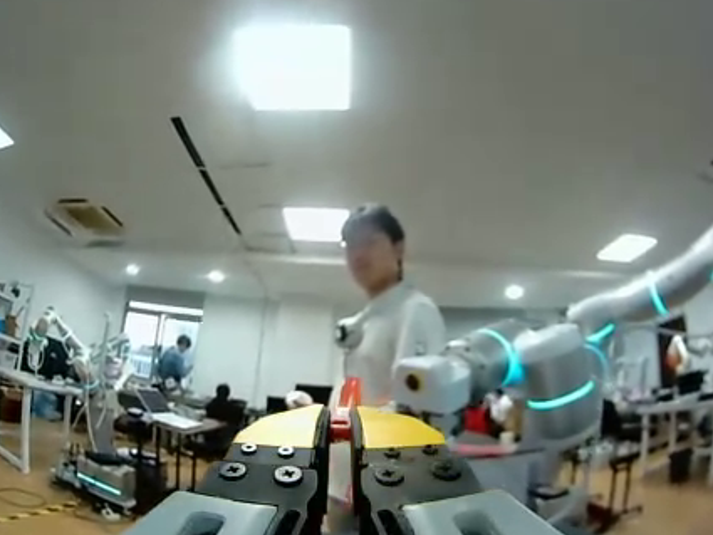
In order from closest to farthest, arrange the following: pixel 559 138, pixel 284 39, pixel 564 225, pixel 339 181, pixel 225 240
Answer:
pixel 284 39
pixel 559 138
pixel 339 181
pixel 564 225
pixel 225 240

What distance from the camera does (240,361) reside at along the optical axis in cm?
475.6

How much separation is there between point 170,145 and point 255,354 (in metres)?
3.347

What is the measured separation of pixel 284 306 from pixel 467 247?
274.6cm

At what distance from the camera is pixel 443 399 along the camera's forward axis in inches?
15.25

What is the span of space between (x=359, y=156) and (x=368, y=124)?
1.088 ft

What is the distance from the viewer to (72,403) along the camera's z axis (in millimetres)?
2912

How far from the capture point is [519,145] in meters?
2.183

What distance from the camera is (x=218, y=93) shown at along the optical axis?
181.4cm

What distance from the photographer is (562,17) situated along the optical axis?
1.213m

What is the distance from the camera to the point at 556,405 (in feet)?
1.329

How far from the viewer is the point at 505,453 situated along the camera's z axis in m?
1.486

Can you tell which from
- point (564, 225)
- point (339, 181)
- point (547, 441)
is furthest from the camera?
point (564, 225)

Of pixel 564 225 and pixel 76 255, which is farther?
pixel 76 255

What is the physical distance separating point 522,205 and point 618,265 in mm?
2564

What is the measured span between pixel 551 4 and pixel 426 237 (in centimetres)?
258.8

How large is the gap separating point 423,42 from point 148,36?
57.22 inches

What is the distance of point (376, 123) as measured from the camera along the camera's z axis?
2.097 meters

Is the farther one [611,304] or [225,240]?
[225,240]

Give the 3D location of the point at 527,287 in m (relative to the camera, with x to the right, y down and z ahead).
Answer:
(2.475, 0.306, 4.730)

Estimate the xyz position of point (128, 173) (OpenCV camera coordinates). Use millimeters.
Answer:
(-1936, -787, 2499)

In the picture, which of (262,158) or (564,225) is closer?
(262,158)

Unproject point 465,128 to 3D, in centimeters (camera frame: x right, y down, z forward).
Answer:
(70.7, -88.8, 208.9)
